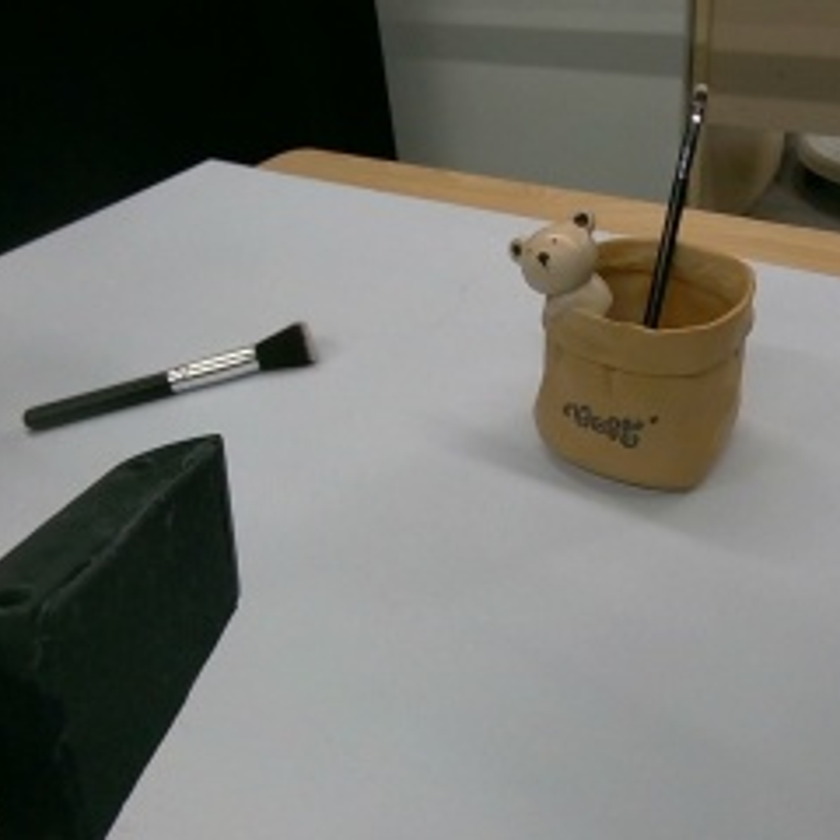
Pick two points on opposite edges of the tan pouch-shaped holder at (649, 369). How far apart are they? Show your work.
True size ≈ 7.2 cm
Opposite edges: (546, 349), (740, 377)
Size in the image = √((740 - 546)² + (377 - 349)²) = 196 px
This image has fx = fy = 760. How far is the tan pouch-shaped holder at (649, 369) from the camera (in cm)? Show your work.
Distance from the camera = focal length × true size / size in the image = 760 × 7.2 / 196 = 27.9 cm
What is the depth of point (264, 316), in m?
0.447
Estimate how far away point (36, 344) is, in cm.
44.9
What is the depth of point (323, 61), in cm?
154.3
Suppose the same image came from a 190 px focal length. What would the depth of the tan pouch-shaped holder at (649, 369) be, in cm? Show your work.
Distance from the camera = focal length × true size / size in the image = 190 × 7.2 / 196 = 7.0 cm
